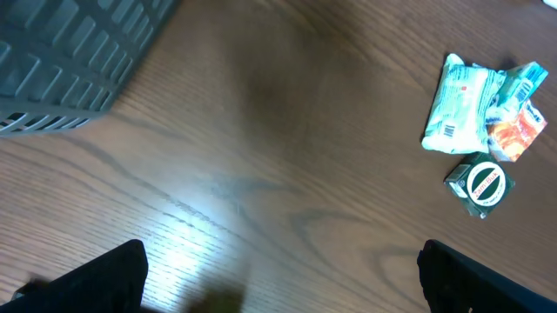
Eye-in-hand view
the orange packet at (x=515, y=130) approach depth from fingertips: 26 centimetres
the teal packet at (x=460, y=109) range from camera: 34 centimetres
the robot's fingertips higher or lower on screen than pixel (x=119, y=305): higher
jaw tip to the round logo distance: 36 centimetres
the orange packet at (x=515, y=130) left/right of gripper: right
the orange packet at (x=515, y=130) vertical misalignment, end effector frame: down by 5 centimetres
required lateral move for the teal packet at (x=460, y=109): right
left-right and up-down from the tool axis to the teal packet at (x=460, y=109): right by 22 centimetres and down by 3 centimetres
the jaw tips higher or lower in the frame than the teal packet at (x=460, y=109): lower
